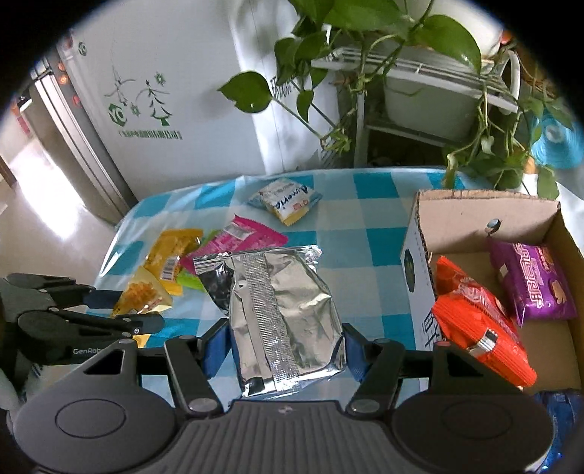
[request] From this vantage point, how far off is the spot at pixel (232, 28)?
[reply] about 23.4 cm
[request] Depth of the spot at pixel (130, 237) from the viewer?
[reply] about 35.3 cm
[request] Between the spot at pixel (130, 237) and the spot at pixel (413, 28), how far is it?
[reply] about 42.0 cm
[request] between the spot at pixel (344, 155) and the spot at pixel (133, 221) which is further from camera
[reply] the spot at pixel (344, 155)
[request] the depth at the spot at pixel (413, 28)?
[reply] about 17.6 cm
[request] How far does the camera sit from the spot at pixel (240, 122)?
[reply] about 33.9 cm
